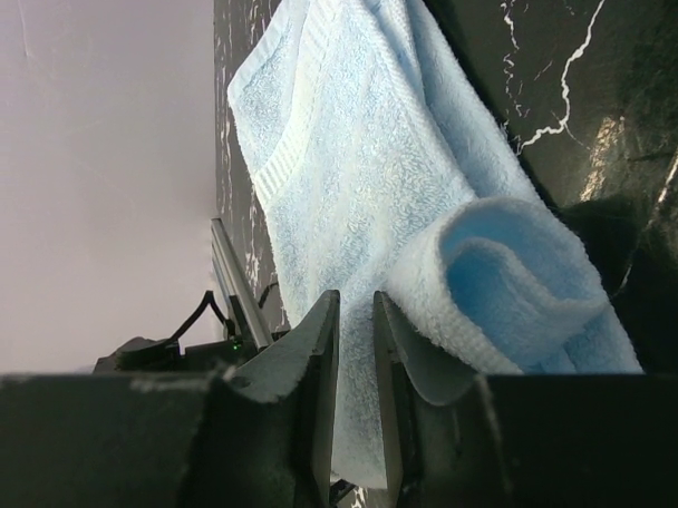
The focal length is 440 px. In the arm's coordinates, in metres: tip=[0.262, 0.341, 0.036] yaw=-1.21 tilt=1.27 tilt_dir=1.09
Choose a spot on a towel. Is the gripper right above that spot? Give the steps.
Towel: pixel (357, 163)
Going straight down, the gripper lands at: (426, 294)
Gap right in the image ≈ -0.018 m
Gap up in the image ≈ 0.049 m
Image right, in the arm's axes = (cos(yaw), sin(yaw)) = (cos(-1.21), sin(-1.21)) = (0.353, -0.936)
Image up, in the arm's axes = (-sin(yaw), cos(yaw)) = (0.936, 0.353)
Move = gap right × image right + gap up × image up = -0.018 × (0.353, -0.936) + 0.049 × (0.936, 0.353) = (0.040, 0.034) m
New position = tip + move = (0.262, 0.341) + (0.040, 0.034) = (0.302, 0.375) m
Length of the move = √(0.040² + 0.034²) = 0.052 m
Lined up (within 0.02 m)? 0.052 ≥ 0.02, so no
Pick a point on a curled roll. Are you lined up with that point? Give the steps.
Curled roll: pixel (502, 274)
Going straight down, the gripper lands at: (426, 294)
Gap right in the image ≈ 0.059 m
Gap up in the image ≈ 0.016 m
Image right, in the arm's axes = (cos(yaw), sin(yaw)) = (cos(-1.21), sin(-1.21)) = (0.353, -0.936)
Image up, in the arm's axes = (-sin(yaw), cos(yaw)) = (0.936, 0.353)
Move = gap right × image right + gap up × image up = 0.059 × (0.353, -0.936) + 0.016 × (0.936, 0.353) = (0.036, -0.050) m
New position = tip + move = (0.262, 0.341) + (0.036, -0.050) = (0.298, 0.291) m
Length of the move = √(0.036² + (-0.050)²) = 0.062 m
Lined up (within 0.02 m)? 0.062 ≥ 0.02, so no
